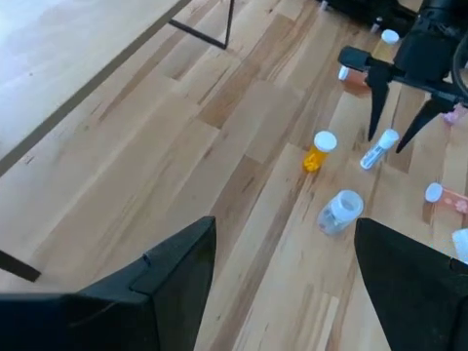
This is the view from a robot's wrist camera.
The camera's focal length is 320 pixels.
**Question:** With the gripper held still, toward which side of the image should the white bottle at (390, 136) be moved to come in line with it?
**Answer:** left

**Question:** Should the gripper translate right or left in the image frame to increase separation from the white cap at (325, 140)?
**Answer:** left

